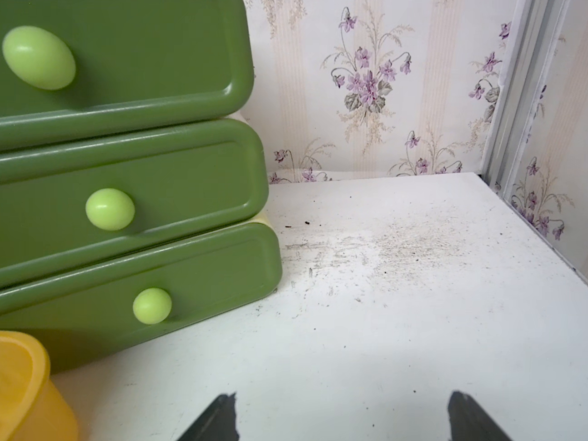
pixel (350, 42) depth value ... 42.4cm
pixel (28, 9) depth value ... 16.1cm
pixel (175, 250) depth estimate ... 23.5cm
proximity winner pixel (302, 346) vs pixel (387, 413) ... pixel (387, 413)
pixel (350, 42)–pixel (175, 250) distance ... 35.2cm
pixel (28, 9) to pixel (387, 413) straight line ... 27.6cm
